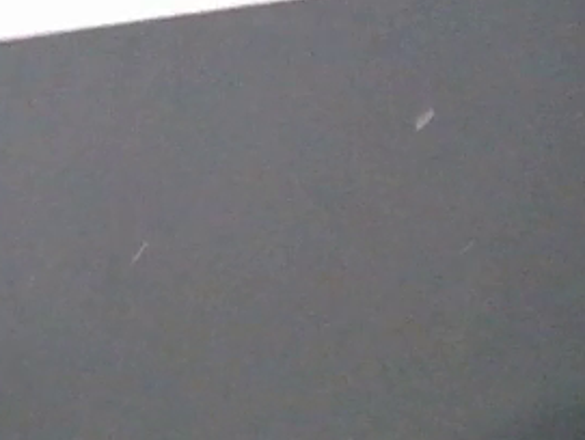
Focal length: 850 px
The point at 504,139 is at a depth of 0.61 m.
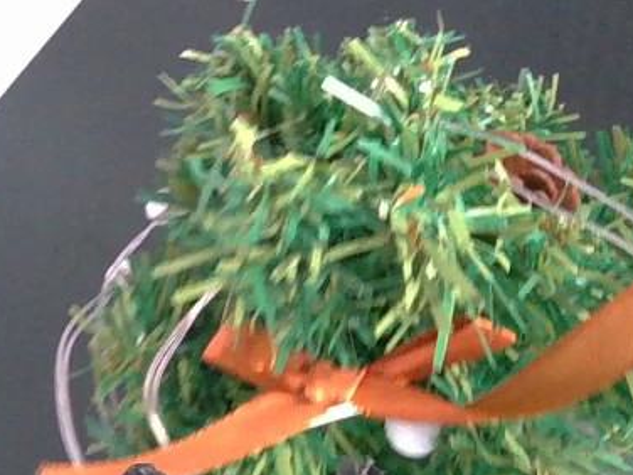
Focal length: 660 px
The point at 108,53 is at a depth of 0.53 m.
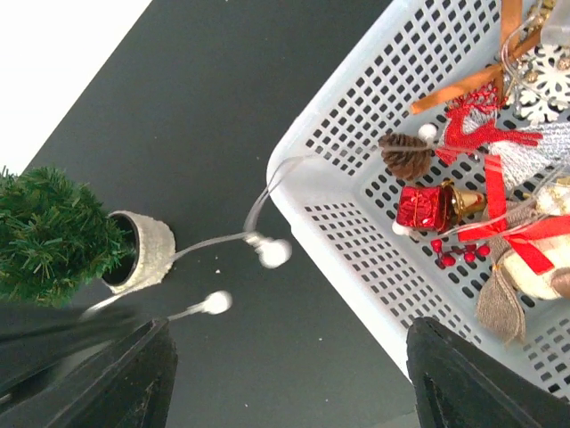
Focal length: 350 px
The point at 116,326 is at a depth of 0.18 m.
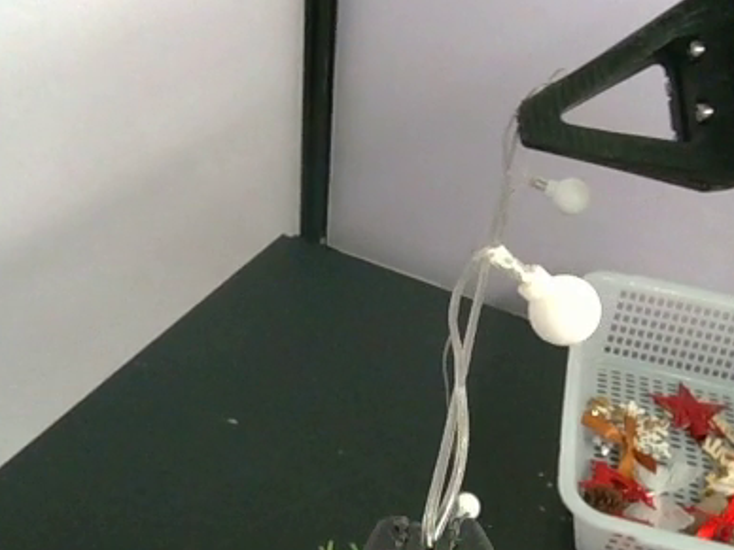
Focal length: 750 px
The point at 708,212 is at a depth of 0.79 m.
